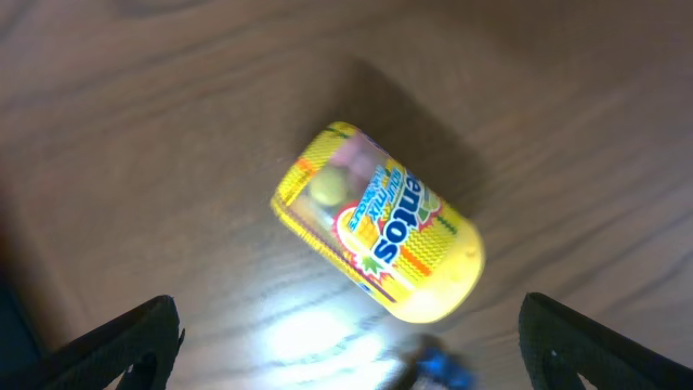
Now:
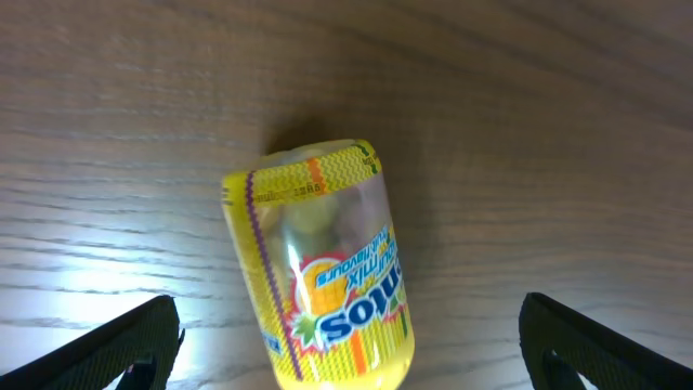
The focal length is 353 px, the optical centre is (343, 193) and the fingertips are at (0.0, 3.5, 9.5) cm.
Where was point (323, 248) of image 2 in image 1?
[344, 204]
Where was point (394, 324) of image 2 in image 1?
[433, 227]
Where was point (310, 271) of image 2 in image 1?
[341, 224]
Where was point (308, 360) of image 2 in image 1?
[386, 284]
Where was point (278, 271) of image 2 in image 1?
[327, 236]
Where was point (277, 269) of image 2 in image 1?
[325, 235]
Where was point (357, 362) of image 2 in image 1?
[418, 266]
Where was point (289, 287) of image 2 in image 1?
[339, 242]
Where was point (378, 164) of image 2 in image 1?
[349, 130]
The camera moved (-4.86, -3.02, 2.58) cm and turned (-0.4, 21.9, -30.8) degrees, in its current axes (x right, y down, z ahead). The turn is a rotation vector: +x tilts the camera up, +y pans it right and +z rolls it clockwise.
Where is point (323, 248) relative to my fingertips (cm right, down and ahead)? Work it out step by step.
Match in image 1: (344, 204)
Lens distortion: small
Without the rotation = (344, 204) rotated by (0.4, -21.9, 30.8) degrees = (203, 164)
Shift in x = 203 - 323 = -120 px
Pixels from centre = 203 - 343 = -140 px
Depth = (focal length * move right - pixels from centre * move ahead) / shift = (353 * (-4.86) - (-140) * 2.58) / (-120) = (-1715.58 - (-361.2)) / (-120) = -1354.38 / (-120) = 11.3 cm
Right of the camera = (x - centre x) * depth / focal length = (323 - 343) * 11.3 / 353 = -0.6 cm
Down from the camera = (y - centre y) * depth / focal length = (248 - 193) * 11.3 / 353 = 1.8 cm
Offset = (right, down, depth) - fingertips = (-0.6, 1.8, 11.3) - (0.0, 3.5, 9.5) = (-0.6, -1.7, 1.8) cm
Between the fingers? no
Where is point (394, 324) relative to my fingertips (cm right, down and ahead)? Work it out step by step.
Match in image 1: (433, 227)
Lens distortion: small
Without the rotation = (433, 227) rotated by (0.4, -21.9, 30.8) degrees = (273, 229)
Shift in x = 273 - 394 = -121 px
Pixels from centre = 273 - 343 = -70 px
Depth = (focal length * move right - pixels from centre * move ahead) / shift = (353 * (-4.86) - (-70) * 2.58) / (-121) = (-1715.58 - (-180.6)) / (-121) = -1534.98 / (-121) = 12.7 cm
Right of the camera = (x - centre x) * depth / focal length = (394 - 343) * 12.7 / 353 = 1.8 cm
Down from the camera = (y - centre y) * depth / focal length = (324 - 193) * 12.7 / 353 = 4.7 cm
Offset = (right, down, depth) - fingertips = (1.8, 4.7, 12.7) - (0.0, 3.5, 9.5) = (1.8, 1.2, 3.2) cm
Between the fingers? no
